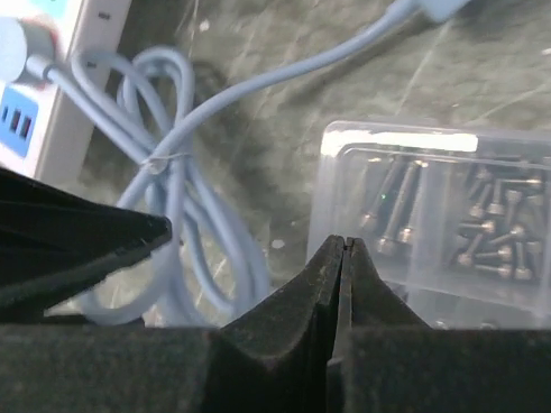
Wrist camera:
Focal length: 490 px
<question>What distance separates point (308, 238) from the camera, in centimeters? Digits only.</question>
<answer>27.2</answer>
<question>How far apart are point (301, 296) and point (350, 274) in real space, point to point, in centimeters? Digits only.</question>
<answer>1.7</answer>
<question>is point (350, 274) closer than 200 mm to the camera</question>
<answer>yes</answer>
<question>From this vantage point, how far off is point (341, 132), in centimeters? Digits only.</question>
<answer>25.9</answer>
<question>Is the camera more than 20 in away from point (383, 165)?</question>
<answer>no</answer>
